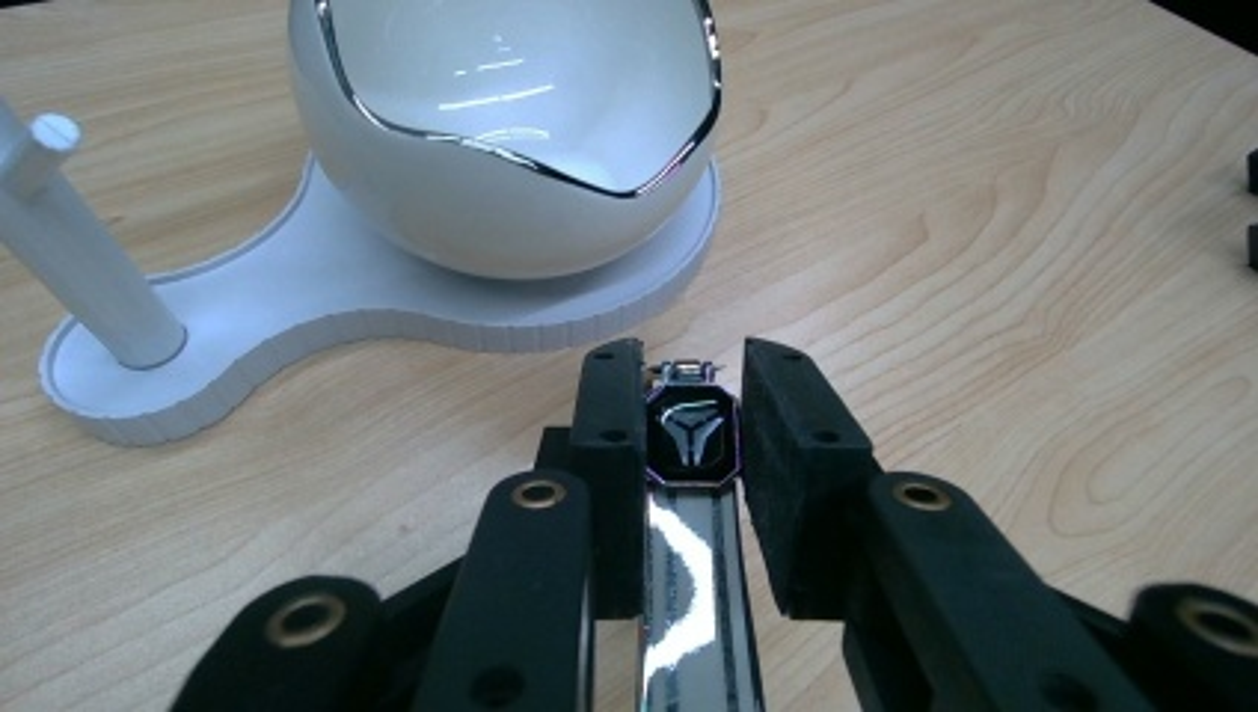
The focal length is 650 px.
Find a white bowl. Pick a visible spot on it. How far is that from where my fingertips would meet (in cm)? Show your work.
Where the fingertips would meet: pixel (684, 399), depth ≈ 11.4 cm
White bowl: pixel (508, 117), depth ≈ 24.0 cm
Ahead = object depth − fingertip depth = 24.0 − 11.4 = 12.6 cm
Right of the fingertips ≈ -5.5 cm
Down from the fingertips ≈ -9.7 cm
Straight-line distance = √(ahead² + right² + down²) = √(12.6² + (-5.5)² + (-9.7)²) = 16.8 cm
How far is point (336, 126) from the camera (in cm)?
16.7
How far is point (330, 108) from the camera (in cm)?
16.5
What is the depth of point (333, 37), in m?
0.158
